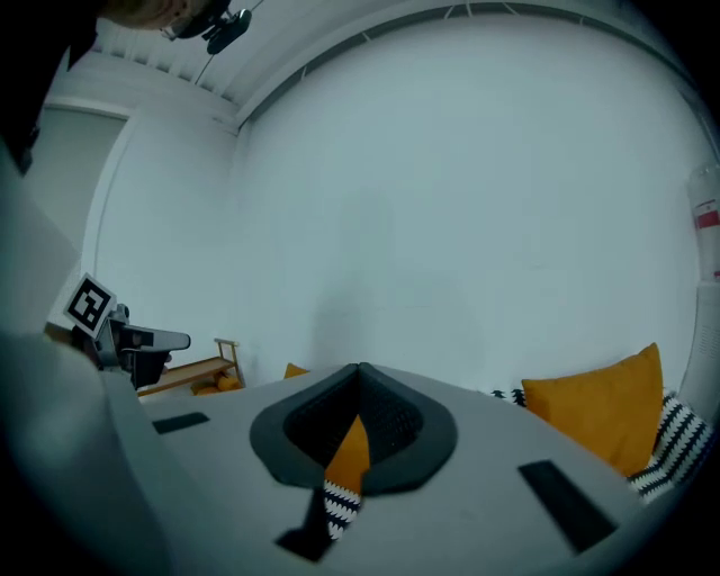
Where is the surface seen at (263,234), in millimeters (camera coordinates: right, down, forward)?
(-567, -291, 901)

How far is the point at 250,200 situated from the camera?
1.006m

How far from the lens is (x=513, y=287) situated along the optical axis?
1.261 ft

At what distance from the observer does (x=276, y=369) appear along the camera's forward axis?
2.812 feet

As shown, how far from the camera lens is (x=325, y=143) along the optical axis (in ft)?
2.277

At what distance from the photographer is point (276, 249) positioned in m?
0.841

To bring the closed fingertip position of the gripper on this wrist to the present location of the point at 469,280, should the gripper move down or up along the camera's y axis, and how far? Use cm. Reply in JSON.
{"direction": "up", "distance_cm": 6.3}

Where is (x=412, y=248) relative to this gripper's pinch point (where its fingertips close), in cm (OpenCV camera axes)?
(17.2, -16.8, 41.6)

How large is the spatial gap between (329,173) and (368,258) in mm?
445

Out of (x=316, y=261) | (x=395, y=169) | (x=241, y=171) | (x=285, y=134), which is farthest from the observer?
(x=241, y=171)

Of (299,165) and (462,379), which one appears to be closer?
(462,379)

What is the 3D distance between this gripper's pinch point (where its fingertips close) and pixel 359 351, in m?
0.542

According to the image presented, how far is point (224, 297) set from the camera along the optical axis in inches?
41.51

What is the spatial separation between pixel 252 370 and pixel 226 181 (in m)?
1.502

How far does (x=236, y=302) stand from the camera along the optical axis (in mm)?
1068

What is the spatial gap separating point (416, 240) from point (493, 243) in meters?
0.229

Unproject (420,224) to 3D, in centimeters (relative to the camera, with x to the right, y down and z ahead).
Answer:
(18.9, -19.0, 50.9)

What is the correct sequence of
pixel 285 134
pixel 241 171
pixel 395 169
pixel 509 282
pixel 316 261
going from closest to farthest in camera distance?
pixel 509 282
pixel 395 169
pixel 316 261
pixel 285 134
pixel 241 171

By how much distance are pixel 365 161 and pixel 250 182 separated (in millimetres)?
980

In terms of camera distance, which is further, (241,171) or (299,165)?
(241,171)

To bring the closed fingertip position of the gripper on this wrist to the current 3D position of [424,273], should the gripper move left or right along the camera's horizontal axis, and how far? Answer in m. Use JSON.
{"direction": "right", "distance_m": 0.205}

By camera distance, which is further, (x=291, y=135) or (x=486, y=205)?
(x=291, y=135)

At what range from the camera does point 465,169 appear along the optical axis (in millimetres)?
432

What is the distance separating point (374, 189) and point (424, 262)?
1.077 feet

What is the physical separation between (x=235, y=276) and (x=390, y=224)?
114.2cm

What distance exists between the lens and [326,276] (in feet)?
2.234

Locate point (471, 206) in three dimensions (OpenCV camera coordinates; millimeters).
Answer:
(335, -234, 433)
